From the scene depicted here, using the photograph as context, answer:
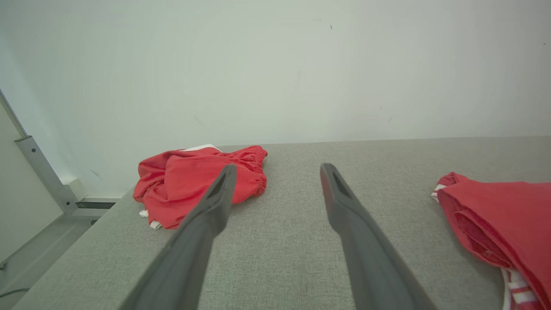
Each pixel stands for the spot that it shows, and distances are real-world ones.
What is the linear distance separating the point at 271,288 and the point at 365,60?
57.6cm

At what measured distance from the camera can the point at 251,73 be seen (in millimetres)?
582

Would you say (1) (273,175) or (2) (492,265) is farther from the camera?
(1) (273,175)

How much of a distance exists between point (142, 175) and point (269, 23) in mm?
467

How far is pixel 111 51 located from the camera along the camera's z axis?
58.2cm

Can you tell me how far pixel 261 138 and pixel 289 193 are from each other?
0.381 metres

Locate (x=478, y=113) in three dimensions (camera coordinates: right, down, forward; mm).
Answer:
(589, -152, 583)

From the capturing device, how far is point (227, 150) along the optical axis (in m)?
0.486

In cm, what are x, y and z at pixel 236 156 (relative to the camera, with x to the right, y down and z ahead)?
(-6.5, -1.5, 35.2)

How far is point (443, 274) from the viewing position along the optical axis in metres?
0.196

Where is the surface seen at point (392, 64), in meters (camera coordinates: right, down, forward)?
(0.309, -0.267, 0.546)

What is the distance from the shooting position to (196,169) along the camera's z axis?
0.291 metres

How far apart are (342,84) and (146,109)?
598 mm

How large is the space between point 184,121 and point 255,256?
21.95 inches

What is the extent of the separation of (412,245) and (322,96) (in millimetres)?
467

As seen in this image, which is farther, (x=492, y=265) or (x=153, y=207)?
(x=153, y=207)

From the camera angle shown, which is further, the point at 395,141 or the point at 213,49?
the point at 213,49

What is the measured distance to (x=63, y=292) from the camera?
0.714 ft

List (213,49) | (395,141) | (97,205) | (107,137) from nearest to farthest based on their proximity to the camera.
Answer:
(395,141), (213,49), (107,137), (97,205)

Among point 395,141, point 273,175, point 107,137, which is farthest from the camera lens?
point 107,137

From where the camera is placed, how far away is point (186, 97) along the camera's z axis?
2.053 feet

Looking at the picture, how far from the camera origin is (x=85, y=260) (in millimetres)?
256

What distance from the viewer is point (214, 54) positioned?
0.566 meters
